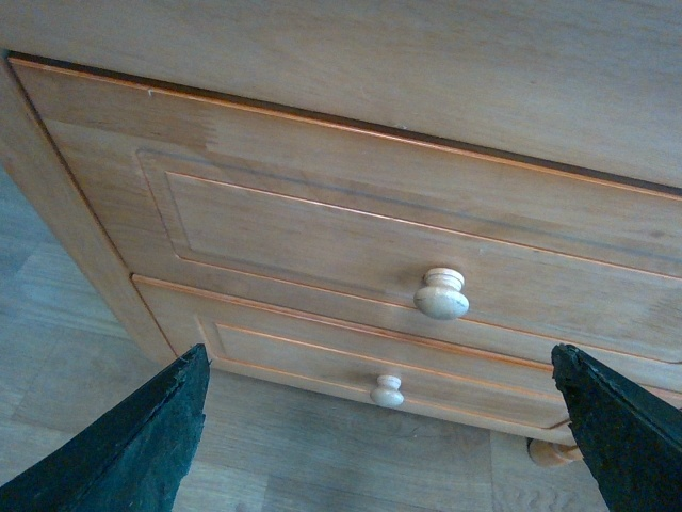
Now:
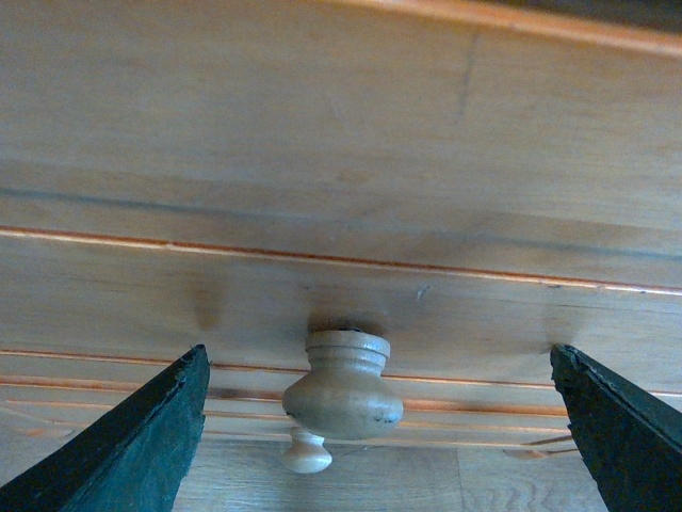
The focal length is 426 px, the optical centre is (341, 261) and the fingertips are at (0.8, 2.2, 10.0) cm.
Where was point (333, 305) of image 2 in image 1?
[439, 253]
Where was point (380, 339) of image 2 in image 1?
[459, 274]
